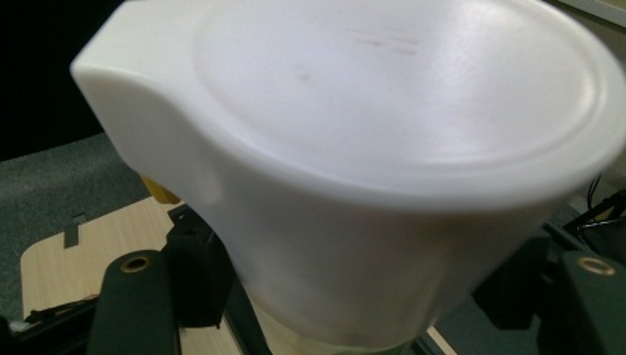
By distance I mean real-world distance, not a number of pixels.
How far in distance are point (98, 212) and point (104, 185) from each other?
14.2 cm

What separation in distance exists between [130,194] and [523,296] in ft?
5.008

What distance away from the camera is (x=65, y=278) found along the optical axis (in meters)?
0.465

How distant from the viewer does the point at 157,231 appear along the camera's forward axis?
52.3 cm

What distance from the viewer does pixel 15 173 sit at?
54.81 inches

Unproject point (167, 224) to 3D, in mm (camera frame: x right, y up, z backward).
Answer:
(-241, -78, -534)

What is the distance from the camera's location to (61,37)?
1.061m

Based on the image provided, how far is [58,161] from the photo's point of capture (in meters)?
1.445

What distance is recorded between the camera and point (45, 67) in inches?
42.93

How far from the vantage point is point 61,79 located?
1.147 metres

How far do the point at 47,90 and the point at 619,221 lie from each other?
185.8 centimetres

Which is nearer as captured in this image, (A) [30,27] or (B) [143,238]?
(B) [143,238]

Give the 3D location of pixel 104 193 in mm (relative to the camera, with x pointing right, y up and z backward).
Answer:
(-885, -67, -1355)

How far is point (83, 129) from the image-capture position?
1337mm

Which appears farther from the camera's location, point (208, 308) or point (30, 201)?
point (30, 201)

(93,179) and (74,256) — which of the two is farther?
(93,179)

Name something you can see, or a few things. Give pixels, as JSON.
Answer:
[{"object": "white lid", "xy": [384, 133]}]

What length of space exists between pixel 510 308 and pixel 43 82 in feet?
4.863
